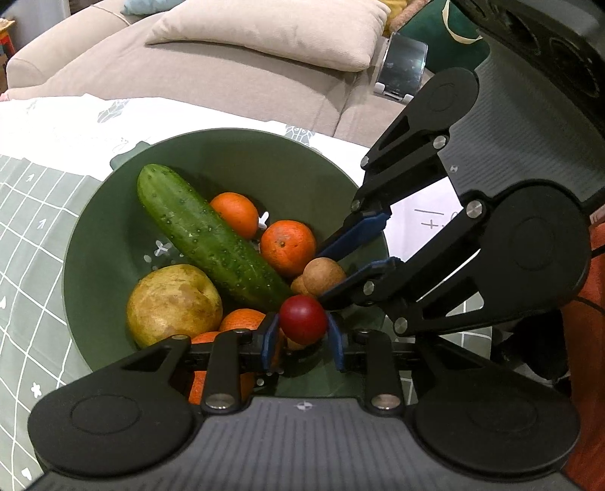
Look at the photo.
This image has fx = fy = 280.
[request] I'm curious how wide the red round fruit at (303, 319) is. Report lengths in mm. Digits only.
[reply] 25
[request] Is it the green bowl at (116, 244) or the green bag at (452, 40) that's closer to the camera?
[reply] green bowl
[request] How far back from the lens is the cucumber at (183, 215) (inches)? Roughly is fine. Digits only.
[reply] 7
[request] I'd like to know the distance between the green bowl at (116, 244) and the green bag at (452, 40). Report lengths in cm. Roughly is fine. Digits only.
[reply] 63
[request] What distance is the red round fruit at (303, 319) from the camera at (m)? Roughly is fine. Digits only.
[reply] 0.15
